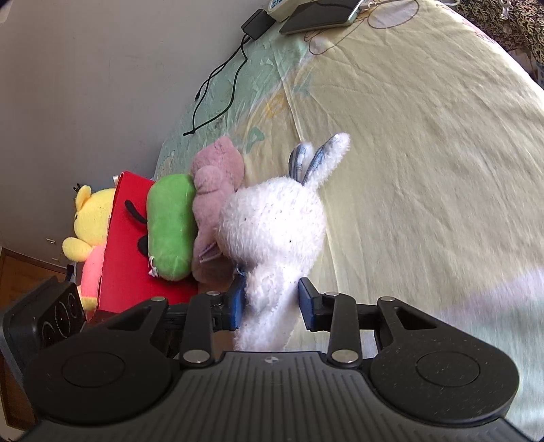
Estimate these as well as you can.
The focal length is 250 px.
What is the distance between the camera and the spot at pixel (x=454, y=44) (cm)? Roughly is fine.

13

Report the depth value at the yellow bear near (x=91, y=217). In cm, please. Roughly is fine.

26

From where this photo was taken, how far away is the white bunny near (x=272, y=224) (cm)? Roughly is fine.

13

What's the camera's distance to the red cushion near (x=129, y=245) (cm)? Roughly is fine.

27

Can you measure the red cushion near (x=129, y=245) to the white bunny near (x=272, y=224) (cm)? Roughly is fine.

23

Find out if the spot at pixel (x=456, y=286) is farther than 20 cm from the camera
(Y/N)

N

